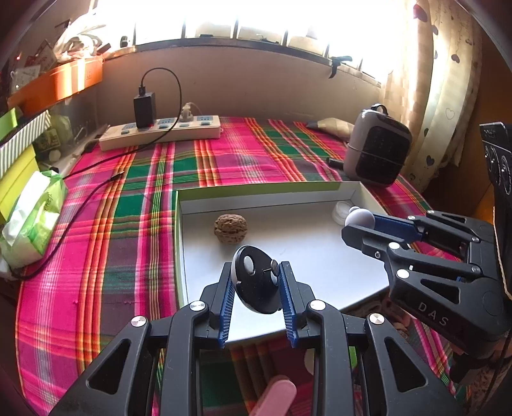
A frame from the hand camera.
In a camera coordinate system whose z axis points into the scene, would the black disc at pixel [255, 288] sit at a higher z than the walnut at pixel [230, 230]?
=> no
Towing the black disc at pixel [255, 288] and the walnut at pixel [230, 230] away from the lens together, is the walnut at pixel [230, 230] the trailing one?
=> no
